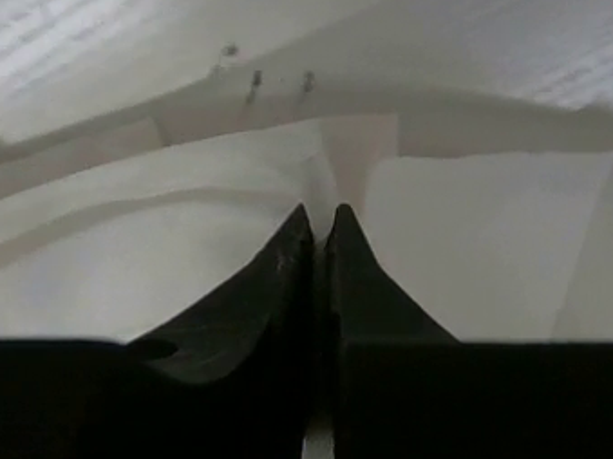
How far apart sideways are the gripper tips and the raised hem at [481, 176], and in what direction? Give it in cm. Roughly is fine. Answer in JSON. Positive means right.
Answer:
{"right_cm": 4}
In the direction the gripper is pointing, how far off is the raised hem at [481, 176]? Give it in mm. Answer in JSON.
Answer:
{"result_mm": 41}
